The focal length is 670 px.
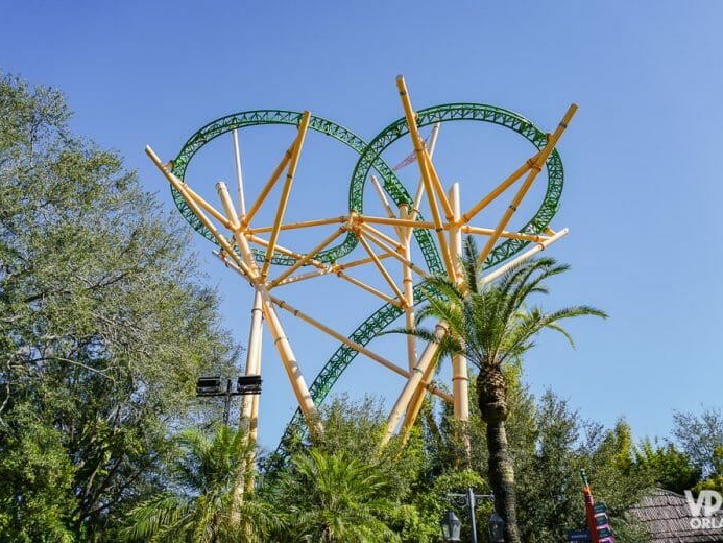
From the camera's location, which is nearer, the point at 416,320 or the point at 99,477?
the point at 416,320

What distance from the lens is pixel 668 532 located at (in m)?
19.0

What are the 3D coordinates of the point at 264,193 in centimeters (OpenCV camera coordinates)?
(-283, -227, 1974)

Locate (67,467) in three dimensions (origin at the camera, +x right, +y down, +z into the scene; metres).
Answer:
(-7.56, 5.03, 17.43)

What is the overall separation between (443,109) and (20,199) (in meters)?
10.9

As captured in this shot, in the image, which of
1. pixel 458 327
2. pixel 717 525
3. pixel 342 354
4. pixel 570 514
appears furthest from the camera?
pixel 342 354

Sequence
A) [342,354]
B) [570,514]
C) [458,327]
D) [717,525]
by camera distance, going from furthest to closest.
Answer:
[342,354] → [717,525] → [570,514] → [458,327]

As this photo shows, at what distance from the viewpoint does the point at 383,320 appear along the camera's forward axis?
23524mm

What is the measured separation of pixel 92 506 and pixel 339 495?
11602 mm

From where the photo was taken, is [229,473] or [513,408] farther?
[513,408]

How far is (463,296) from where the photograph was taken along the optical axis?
12.8 metres

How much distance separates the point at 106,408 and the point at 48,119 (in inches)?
346

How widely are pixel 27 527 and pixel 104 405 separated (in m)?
3.91

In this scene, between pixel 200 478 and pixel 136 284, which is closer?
pixel 200 478

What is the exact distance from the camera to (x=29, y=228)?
48.6ft

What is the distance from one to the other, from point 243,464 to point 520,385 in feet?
27.1

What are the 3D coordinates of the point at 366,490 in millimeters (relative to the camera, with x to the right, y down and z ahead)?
(106, 4358, 13453)

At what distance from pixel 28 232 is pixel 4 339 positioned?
2367 millimetres

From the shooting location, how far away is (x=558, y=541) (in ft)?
48.9

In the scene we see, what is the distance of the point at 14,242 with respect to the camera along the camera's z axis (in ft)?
48.5

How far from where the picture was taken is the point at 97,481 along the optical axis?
2137 cm

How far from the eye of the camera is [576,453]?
630 inches

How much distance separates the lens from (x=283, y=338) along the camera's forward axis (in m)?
19.0
